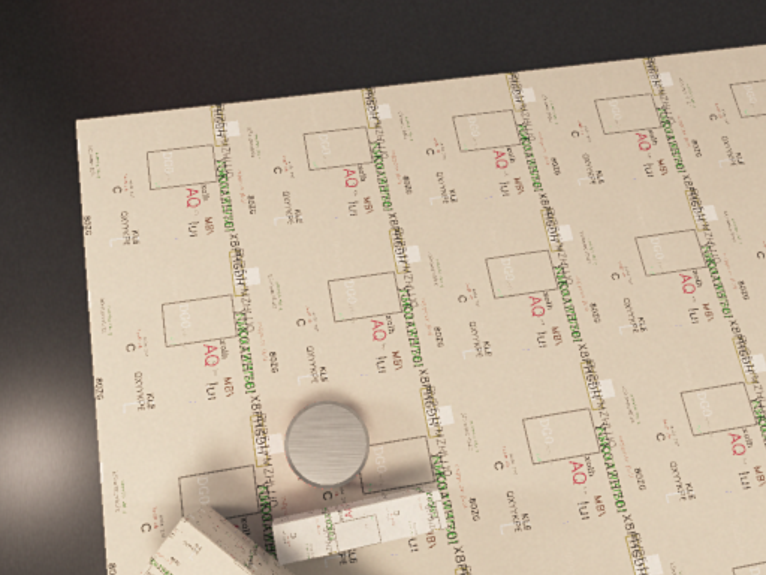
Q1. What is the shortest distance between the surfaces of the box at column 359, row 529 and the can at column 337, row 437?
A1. 18 millimetres.

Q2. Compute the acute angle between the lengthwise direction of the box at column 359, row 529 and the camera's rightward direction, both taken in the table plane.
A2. 12°.

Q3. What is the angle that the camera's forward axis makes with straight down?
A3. 17°.

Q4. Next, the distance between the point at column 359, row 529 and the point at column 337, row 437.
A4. 91 millimetres.

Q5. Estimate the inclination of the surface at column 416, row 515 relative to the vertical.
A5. 90°.

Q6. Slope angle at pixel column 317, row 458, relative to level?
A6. 0°.

